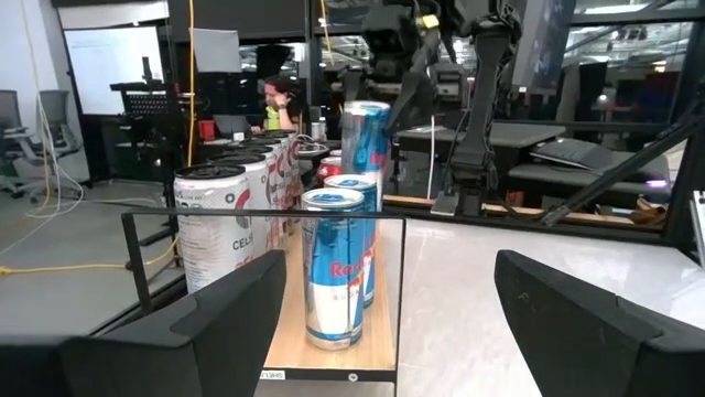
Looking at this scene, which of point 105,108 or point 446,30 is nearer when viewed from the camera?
point 446,30

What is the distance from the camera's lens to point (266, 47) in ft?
11.480

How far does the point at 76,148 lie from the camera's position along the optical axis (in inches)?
136.59

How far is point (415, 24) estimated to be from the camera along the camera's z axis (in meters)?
0.402

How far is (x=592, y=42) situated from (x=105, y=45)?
4.442 meters

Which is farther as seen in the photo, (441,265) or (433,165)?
(433,165)

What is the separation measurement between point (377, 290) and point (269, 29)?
360.7cm

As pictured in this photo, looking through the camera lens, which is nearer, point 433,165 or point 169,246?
point 433,165

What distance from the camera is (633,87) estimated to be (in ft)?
10.395

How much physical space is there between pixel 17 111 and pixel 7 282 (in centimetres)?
194.0

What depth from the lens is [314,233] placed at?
0.929ft

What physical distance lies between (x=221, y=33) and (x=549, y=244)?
10.844ft

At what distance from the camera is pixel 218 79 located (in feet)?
10.474

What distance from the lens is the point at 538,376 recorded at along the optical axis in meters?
0.085

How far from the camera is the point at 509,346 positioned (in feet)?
1.255

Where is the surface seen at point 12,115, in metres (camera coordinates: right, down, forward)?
(-3.036, -0.767, 3.126)

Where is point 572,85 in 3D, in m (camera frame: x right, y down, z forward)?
(2.016, -1.083, 3.285)
